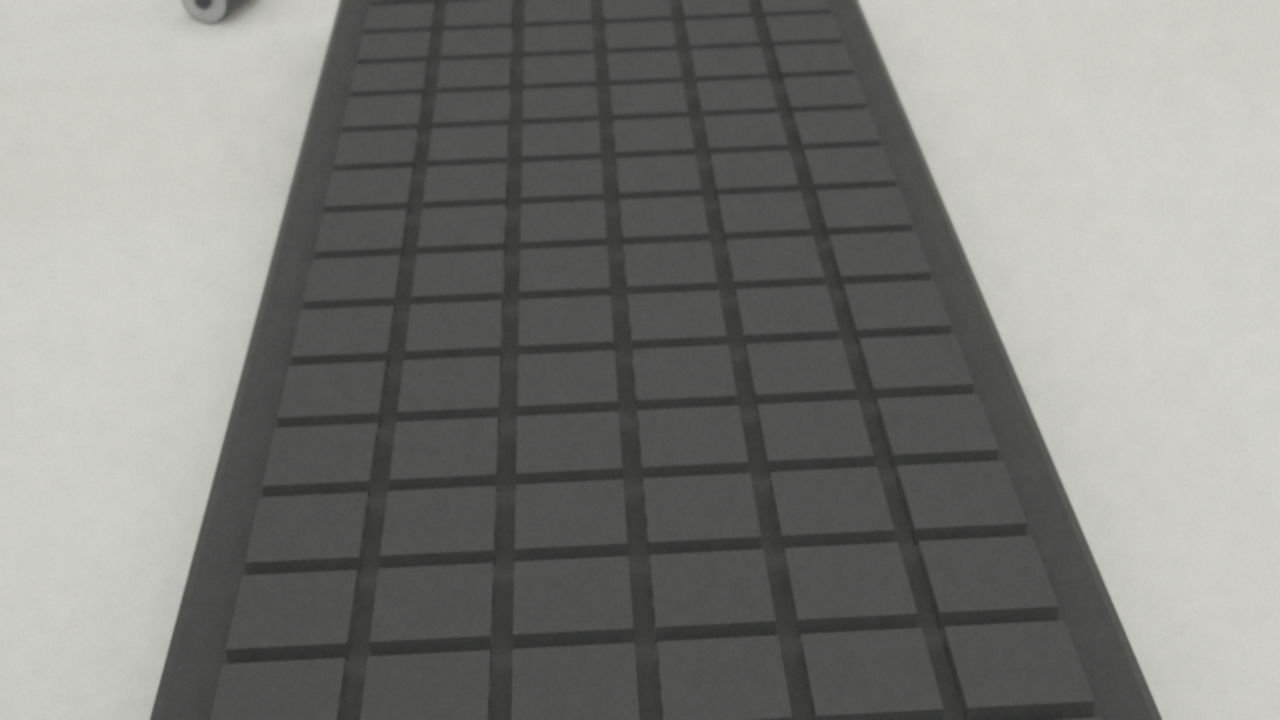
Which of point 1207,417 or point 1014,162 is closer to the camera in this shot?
point 1207,417

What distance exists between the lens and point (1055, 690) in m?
0.236

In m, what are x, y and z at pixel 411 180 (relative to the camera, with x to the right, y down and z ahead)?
(-0.046, -0.036, 0.373)

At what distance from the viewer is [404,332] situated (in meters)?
0.325

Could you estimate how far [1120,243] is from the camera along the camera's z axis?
37.6 centimetres

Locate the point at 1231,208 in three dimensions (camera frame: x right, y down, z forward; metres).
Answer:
(0.122, -0.031, 0.388)

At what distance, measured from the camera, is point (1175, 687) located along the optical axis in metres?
0.261

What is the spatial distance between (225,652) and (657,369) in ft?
0.290

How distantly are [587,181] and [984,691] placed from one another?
162 mm

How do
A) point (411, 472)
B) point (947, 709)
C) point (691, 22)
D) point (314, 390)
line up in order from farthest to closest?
1. point (691, 22)
2. point (314, 390)
3. point (411, 472)
4. point (947, 709)

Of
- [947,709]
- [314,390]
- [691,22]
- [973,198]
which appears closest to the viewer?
[947,709]

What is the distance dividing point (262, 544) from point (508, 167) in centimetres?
13.5

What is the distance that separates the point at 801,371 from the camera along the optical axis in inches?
11.98

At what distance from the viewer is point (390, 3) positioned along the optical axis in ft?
1.510

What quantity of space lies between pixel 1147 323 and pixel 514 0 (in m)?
0.191

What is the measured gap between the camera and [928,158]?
413 millimetres

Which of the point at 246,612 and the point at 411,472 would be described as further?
the point at 411,472

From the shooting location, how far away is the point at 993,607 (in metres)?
0.251

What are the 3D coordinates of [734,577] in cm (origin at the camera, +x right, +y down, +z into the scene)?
(1.3, 3.0, 25.8)

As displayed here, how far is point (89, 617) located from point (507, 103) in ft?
0.533

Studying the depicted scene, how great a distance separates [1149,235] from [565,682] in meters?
0.190

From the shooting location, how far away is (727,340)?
0.319 meters
